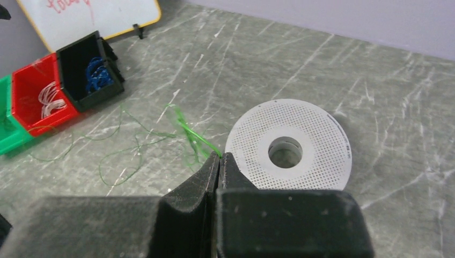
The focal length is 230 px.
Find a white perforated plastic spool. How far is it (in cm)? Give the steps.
Position in the image: (291, 118)
Opposite edges: (226, 143), (349, 144)
Apparent size = √((349 − 226)² + (144 − 143)²) = 123 px
Real size ≈ 19.7 cm
Distance = focal length × real size ÷ apparent size = 230 × 19.7 ÷ 123 = 36.8 cm
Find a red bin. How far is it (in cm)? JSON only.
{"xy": [38, 74], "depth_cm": 60.3}
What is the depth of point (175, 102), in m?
0.546
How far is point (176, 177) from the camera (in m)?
0.465
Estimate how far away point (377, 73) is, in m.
0.478
